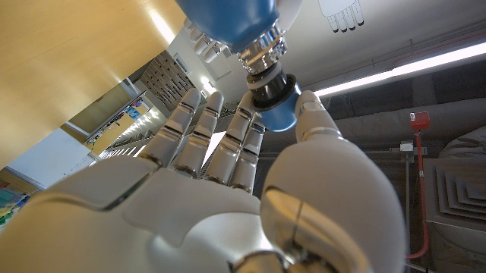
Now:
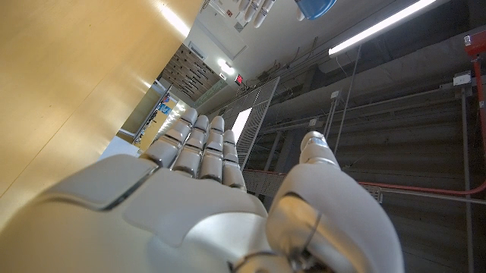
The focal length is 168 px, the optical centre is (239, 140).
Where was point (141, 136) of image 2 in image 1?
[97, 137]
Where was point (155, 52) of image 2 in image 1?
[112, 56]
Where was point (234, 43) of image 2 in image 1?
[220, 66]
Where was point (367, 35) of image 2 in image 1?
[337, 90]
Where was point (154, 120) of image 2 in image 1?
[118, 122]
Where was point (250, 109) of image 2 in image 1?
[224, 132]
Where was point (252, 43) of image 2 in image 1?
[237, 70]
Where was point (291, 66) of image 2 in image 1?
hidden
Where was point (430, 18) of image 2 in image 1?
[385, 89]
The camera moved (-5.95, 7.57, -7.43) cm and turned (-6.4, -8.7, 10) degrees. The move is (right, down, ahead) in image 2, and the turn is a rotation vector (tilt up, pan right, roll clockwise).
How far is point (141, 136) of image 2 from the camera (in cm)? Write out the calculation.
Same point in image 1: (97, 137)
Lens distortion: small
Without the rotation = (97, 137) rotated by (6.4, 8.7, -10) degrees = (136, 140)
Shift in x = 136 − 141 = -5 px, too small to triangulate
Depth by eye ≈ 337.4 cm
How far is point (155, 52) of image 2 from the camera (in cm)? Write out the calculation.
Same point in image 1: (112, 56)
Lens distortion: small, but non-square pixels can throw off triangulation
Depth by eye ≈ 77.5 cm
